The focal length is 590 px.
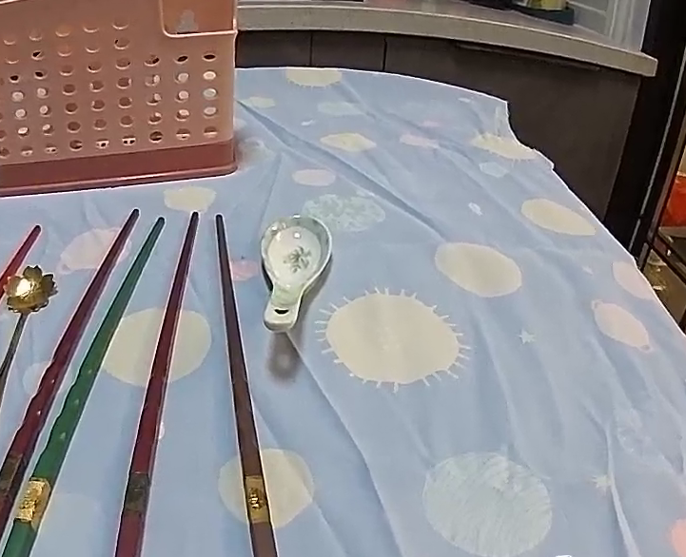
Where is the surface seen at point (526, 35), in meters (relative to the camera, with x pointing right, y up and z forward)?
(0.318, 0.436, 0.937)

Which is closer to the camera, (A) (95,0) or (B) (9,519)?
(B) (9,519)

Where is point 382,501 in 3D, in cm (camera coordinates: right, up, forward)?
(1.4, -7.7, 19.4)

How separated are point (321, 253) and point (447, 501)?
167mm

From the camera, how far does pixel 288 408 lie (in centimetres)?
22.9

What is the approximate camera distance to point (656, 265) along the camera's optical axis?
1145mm

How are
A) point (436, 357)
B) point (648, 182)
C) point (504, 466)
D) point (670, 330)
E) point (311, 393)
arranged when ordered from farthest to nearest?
point (648, 182) → point (670, 330) → point (436, 357) → point (311, 393) → point (504, 466)

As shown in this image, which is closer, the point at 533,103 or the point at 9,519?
the point at 9,519

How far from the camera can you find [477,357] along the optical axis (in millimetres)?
267

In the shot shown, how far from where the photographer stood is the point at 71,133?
37.5cm

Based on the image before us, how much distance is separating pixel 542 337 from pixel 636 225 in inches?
42.63

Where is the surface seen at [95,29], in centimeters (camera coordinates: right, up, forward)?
(-15.4, 17.1, 34.0)

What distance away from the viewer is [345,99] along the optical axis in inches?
23.66

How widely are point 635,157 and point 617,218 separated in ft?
0.480

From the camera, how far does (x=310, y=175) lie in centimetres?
42.0

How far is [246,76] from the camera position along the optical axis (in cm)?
63.4

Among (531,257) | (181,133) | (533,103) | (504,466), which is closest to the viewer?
(504,466)

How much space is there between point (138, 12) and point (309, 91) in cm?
28.3

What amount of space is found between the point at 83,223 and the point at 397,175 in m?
0.223

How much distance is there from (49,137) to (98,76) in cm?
5.7

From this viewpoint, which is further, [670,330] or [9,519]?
[670,330]

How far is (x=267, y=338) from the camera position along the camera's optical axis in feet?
0.867

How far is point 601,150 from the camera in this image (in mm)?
1100
